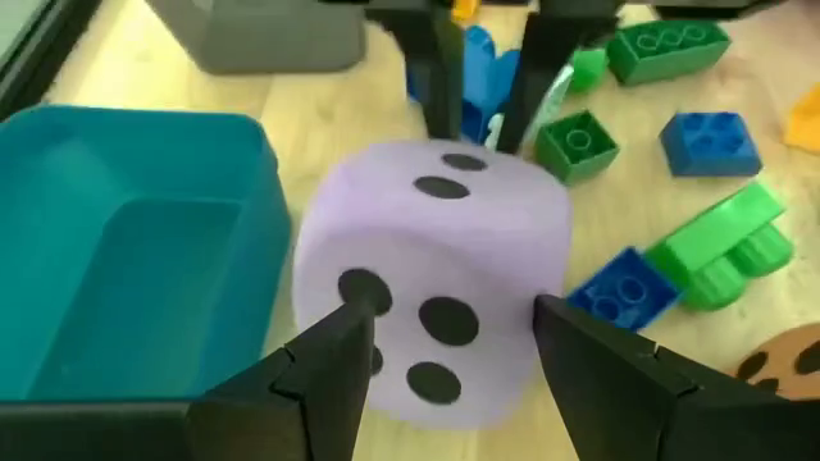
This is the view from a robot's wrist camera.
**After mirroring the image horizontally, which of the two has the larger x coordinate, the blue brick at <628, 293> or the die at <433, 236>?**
the die

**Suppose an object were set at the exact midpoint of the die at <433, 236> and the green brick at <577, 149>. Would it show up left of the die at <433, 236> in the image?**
no

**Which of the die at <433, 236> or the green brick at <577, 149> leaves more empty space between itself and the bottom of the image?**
the green brick

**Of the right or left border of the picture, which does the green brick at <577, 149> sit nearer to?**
right

